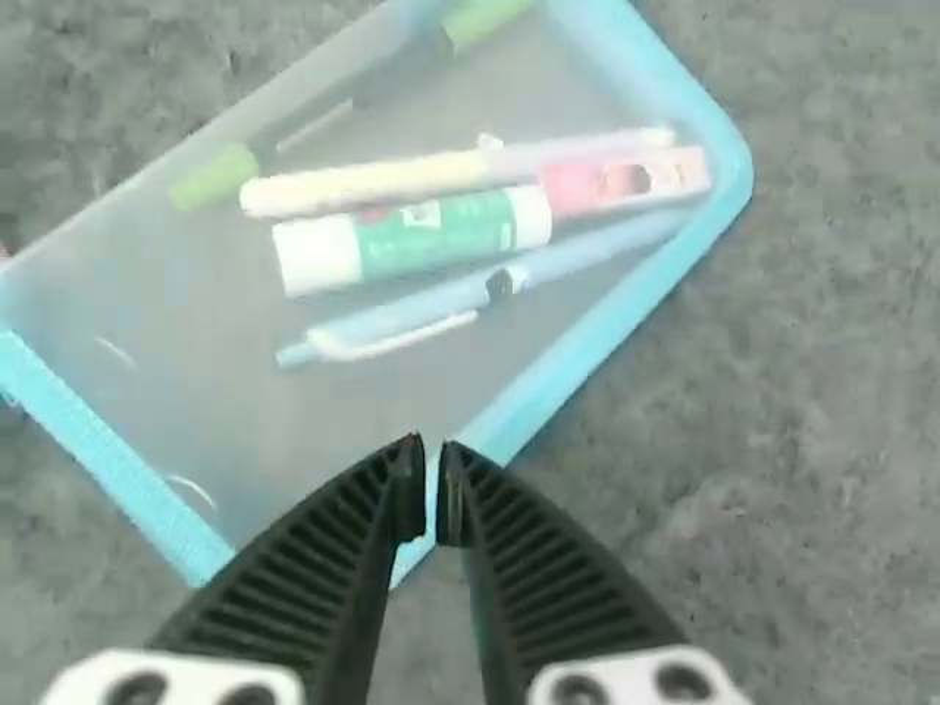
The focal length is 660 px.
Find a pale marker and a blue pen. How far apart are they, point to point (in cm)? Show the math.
Pale marker: pixel (384, 179), depth ≈ 21.3 cm
Blue pen: pixel (485, 287), depth ≈ 21.5 cm
Offset across the image ≈ 4.7 cm
Depth offset = 21.5 − 21.3 = 0.2 cm
Distance = √(offset across the image² + depth offset²) = √(4.7² + 0.2²) = 4.7 cm
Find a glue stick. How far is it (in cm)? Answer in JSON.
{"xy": [413, 243], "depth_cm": 20.6}
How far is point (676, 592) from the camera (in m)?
0.204
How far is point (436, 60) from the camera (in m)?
0.229
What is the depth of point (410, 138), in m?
0.221
